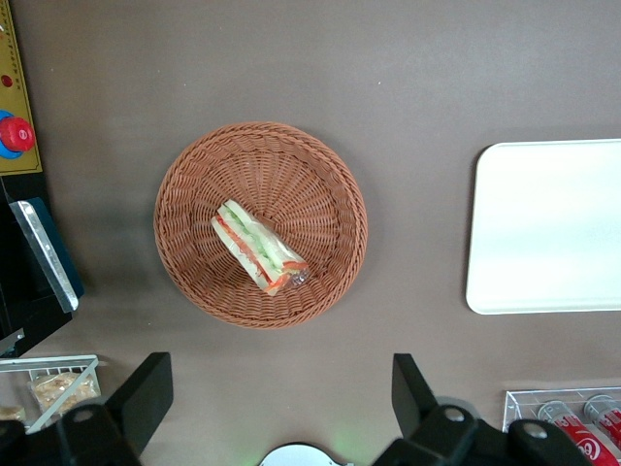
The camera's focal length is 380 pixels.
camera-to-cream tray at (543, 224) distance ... 22 inches
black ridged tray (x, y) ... Not in view
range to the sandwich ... 19 inches
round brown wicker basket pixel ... (194, 194)
